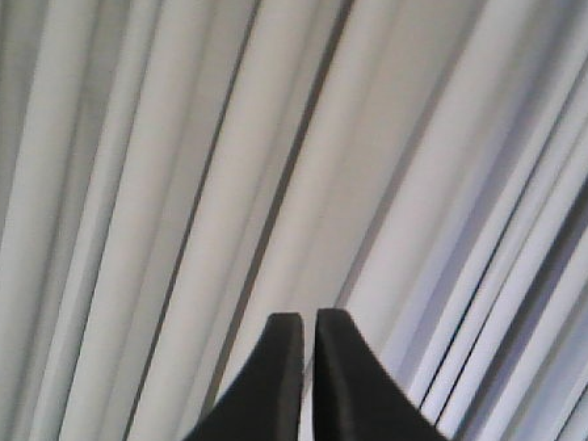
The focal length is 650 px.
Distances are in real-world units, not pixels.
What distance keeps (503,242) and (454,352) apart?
185mm

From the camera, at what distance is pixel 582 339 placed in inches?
38.12

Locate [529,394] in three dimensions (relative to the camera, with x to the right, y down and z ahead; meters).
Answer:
(0.366, 0.270, 1.019)

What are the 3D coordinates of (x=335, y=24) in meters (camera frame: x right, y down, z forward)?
(0.053, -0.250, 0.821)

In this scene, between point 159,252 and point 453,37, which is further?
point 159,252

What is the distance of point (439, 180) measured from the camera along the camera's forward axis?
0.875 m

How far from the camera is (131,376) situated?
3.397 feet

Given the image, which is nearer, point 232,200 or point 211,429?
point 211,429

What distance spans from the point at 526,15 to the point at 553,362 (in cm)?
51.9

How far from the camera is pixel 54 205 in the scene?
2.964 ft

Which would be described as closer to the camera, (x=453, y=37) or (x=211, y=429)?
(x=211, y=429)

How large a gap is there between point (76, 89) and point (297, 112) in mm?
283

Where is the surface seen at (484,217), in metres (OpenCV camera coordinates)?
(0.262, -0.004, 0.890)

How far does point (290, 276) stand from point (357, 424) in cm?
85.0

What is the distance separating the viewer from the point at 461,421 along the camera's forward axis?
103.3 centimetres

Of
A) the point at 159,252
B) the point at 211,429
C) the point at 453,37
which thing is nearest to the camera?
the point at 211,429

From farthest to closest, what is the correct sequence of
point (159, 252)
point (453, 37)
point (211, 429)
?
point (159, 252) > point (453, 37) > point (211, 429)

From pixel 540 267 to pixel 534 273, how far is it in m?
0.022

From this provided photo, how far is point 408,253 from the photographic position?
0.919 m

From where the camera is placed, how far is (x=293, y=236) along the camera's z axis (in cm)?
89.9

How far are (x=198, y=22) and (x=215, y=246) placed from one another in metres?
0.305

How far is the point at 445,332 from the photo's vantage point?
958mm

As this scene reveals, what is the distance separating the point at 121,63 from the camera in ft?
2.629
